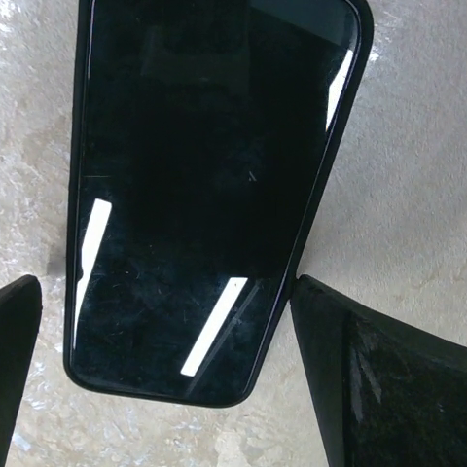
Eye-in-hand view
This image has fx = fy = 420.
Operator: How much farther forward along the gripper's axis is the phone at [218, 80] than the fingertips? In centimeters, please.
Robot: ~2.4 centimeters
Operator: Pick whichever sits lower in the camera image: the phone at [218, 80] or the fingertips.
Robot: the fingertips
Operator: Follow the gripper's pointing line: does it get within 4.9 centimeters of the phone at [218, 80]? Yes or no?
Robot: no
